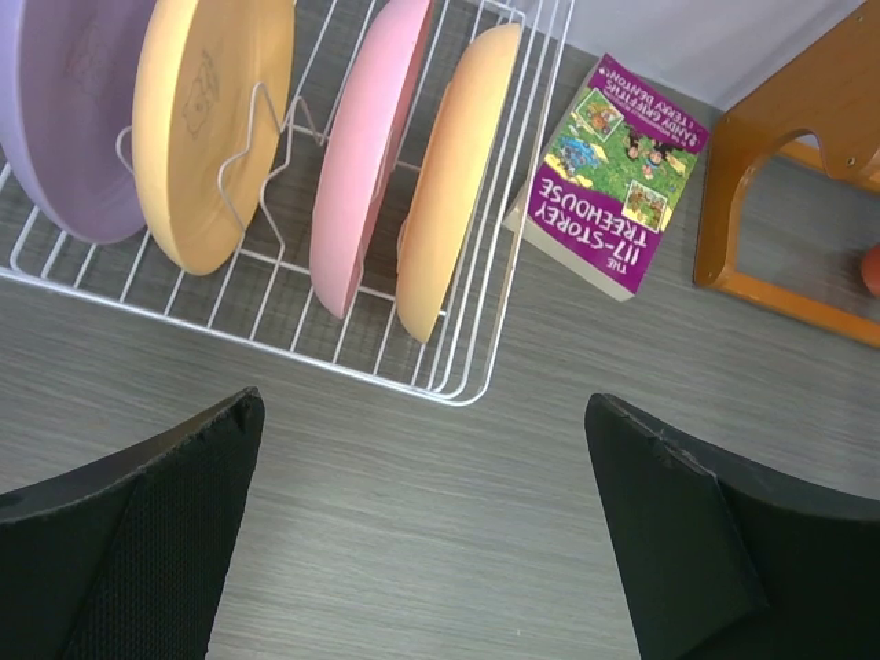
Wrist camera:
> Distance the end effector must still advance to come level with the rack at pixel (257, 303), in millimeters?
Still 194 mm.
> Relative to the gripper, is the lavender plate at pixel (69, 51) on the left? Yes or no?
yes
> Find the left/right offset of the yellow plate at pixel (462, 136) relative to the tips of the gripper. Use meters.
Best guess: 0.015 m to the right.
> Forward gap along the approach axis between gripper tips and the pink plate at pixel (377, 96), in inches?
The pink plate at pixel (377, 96) is 6.0 in ahead.
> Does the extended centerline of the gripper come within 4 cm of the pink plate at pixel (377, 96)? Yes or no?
yes
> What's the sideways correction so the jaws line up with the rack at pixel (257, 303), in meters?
Something like 0.132 m to the left.
